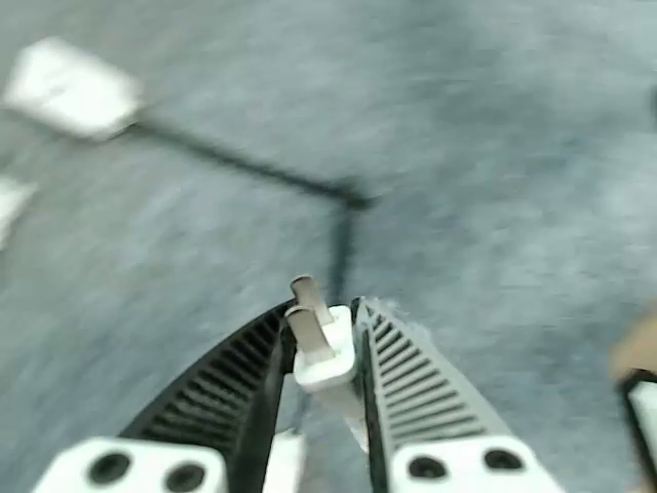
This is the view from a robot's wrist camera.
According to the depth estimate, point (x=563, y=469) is 0.226 m from the camera.
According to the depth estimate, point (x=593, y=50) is 0.215 m from the camera.
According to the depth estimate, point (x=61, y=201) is 0.247 m from the camera.
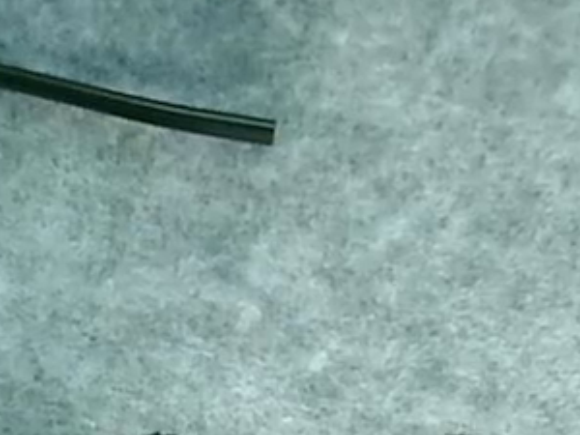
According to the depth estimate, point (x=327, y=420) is 0.184 m from the camera.
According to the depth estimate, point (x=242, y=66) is 0.160 m from the camera.
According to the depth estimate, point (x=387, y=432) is 0.185 m from the camera.
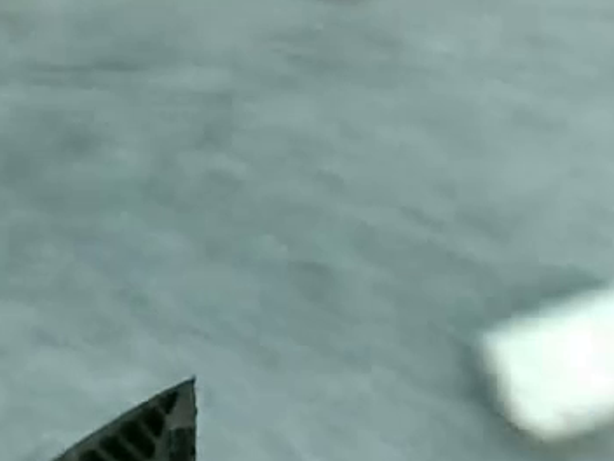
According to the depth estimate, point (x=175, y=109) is 0.264 m from the camera.
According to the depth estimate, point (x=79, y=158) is 0.266 m from the camera.
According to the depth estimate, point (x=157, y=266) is 0.257 m from the camera.
